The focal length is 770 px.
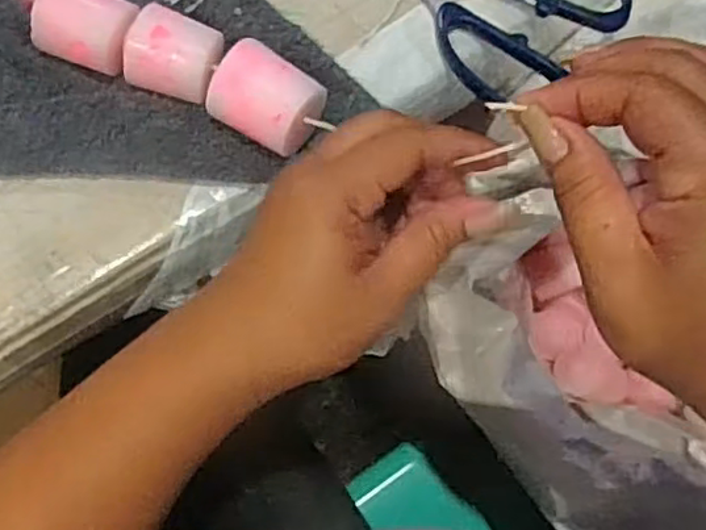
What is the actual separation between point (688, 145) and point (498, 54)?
17.2 centimetres

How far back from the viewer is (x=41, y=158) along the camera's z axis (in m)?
0.325

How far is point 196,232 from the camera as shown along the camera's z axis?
342 mm

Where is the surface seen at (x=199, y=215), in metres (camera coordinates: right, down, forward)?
(-0.070, -0.023, 0.340)

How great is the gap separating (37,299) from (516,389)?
0.241 meters

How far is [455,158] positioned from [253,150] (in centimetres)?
9.9

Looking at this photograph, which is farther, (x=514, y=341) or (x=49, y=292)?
(x=514, y=341)

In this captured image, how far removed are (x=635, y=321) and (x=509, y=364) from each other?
16.8 centimetres

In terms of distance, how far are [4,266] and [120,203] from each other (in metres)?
0.058

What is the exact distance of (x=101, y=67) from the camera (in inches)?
13.09

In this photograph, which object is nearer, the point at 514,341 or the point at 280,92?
the point at 280,92

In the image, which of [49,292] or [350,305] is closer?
[350,305]

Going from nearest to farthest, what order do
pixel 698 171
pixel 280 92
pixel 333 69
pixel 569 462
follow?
pixel 698 171 → pixel 280 92 → pixel 333 69 → pixel 569 462

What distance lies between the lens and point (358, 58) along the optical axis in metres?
0.372

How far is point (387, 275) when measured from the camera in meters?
0.270

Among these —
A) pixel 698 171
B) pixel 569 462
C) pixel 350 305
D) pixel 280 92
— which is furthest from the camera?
pixel 569 462

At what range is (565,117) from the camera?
26.0 cm

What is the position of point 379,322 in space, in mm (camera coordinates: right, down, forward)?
(8, 20, 271)

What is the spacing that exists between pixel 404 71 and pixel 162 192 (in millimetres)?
131

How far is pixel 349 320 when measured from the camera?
0.265m

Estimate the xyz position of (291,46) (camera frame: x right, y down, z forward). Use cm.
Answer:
(-3.0, -10.4, 36.1)

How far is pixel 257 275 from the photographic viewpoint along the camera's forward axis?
0.270m

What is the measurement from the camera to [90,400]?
27.6 cm
